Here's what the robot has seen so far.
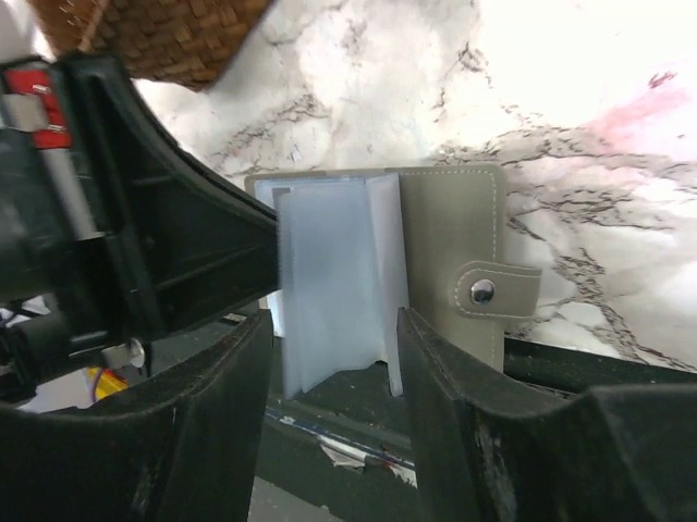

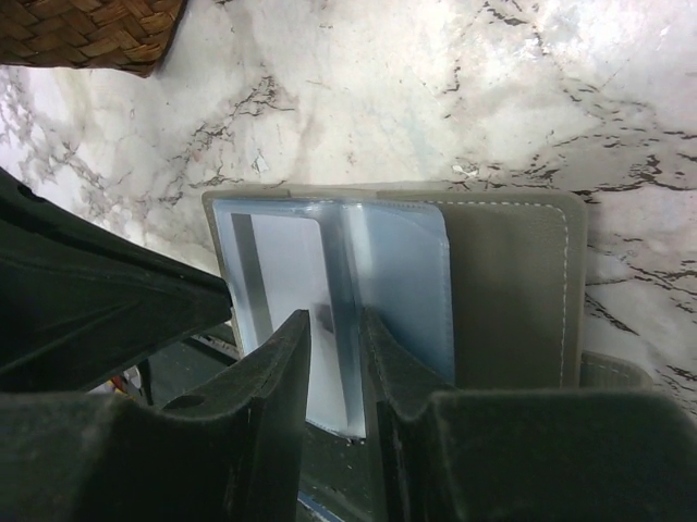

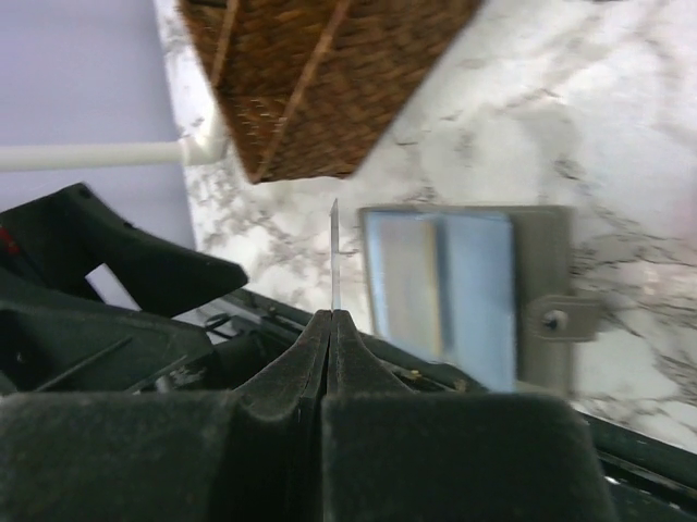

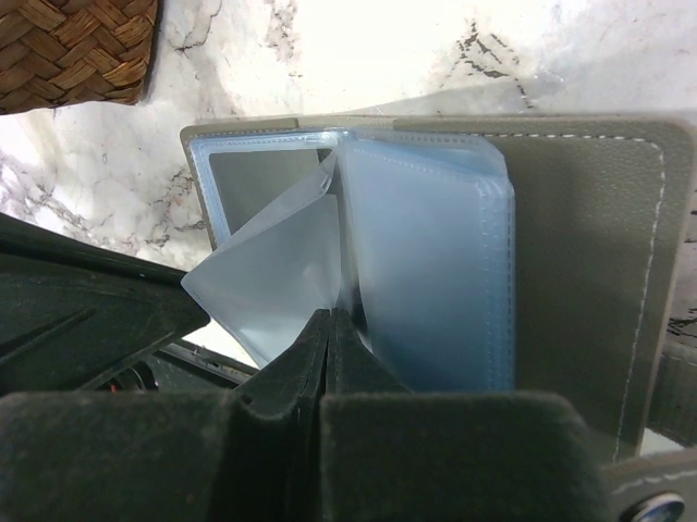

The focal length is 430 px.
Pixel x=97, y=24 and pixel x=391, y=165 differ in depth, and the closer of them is pixel x=391, y=165.
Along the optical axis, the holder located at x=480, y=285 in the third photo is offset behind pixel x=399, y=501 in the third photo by 19.7cm.
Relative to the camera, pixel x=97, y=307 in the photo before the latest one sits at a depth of 19.0cm.
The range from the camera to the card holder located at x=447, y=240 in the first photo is 18.7cm.
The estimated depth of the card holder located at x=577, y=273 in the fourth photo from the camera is 8.3cm.
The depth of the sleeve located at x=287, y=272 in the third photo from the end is 16.2cm.
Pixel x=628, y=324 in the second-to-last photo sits 19.0cm from the camera.
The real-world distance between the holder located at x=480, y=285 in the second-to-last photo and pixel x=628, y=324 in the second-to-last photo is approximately 6.9cm.
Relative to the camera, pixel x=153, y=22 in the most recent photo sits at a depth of 14.5cm.
